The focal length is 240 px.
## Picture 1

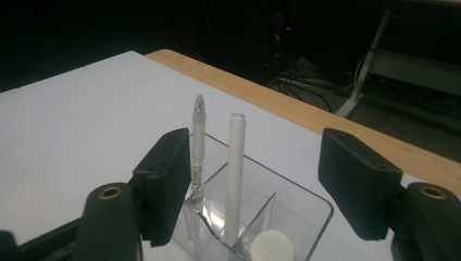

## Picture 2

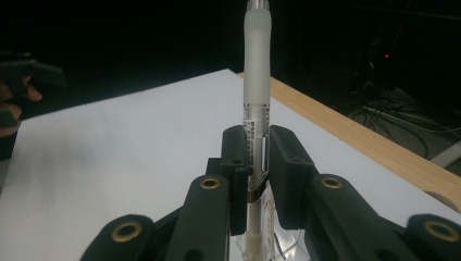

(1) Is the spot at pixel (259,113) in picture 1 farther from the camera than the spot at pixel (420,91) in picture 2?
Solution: No
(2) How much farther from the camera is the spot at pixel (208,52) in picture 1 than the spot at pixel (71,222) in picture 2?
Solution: 129.2 centimetres
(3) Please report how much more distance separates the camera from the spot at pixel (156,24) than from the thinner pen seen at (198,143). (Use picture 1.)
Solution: Roughly 102.4 centimetres
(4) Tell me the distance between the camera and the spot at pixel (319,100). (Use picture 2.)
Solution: Roughly 170.2 centimetres
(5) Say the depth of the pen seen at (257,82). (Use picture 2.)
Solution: Roughly 8.6 centimetres
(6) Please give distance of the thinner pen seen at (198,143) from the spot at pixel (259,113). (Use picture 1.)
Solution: Roughly 22.5 centimetres
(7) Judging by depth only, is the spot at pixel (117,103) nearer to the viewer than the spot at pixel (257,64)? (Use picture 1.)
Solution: Yes
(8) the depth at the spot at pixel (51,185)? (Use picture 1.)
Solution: Roughly 28.6 centimetres
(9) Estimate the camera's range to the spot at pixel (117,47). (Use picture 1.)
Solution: Roughly 110.1 centimetres
